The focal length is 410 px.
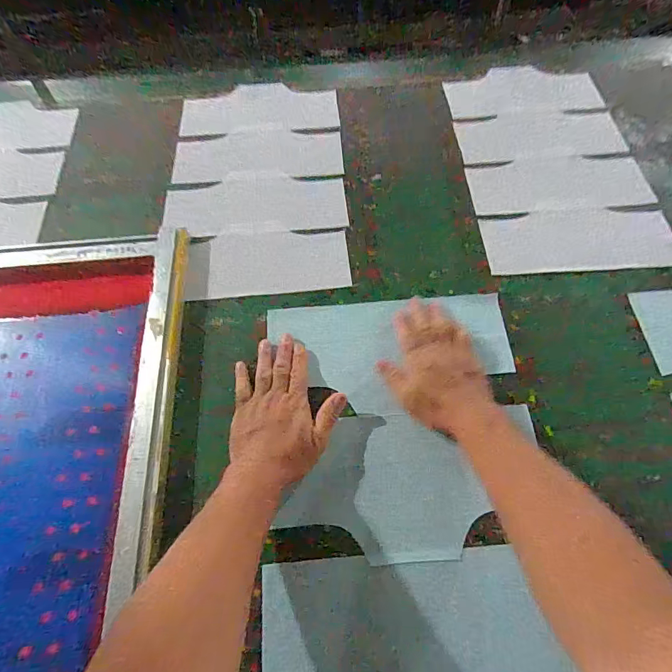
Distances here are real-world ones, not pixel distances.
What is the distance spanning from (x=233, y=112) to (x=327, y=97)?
187mm

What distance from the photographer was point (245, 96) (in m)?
0.829

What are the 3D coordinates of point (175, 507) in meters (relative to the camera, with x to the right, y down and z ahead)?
(-0.180, 0.193, 0.460)

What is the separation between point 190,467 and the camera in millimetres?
487

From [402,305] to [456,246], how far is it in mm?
143

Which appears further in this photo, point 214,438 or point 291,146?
point 291,146

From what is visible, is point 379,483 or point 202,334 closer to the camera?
point 379,483

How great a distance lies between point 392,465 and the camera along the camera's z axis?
488mm

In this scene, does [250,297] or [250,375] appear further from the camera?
[250,297]

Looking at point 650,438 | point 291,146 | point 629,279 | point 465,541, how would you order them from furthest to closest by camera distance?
point 291,146
point 629,279
point 650,438
point 465,541

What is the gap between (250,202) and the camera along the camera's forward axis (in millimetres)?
700

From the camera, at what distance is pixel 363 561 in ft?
1.456

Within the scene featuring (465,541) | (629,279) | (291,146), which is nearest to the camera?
(465,541)

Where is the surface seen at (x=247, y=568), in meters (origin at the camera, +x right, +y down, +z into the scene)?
(-0.074, 0.196, 0.343)

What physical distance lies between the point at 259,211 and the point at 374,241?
200 mm

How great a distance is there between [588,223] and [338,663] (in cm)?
69.8

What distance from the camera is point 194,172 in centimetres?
73.0

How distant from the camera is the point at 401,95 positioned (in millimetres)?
800

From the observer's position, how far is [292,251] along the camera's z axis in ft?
2.143

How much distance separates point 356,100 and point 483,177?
29.6cm

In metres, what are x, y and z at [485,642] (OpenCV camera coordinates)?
(0.151, 0.310, 0.405)

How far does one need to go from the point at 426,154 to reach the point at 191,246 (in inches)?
17.07

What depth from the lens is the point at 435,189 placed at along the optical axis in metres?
0.694
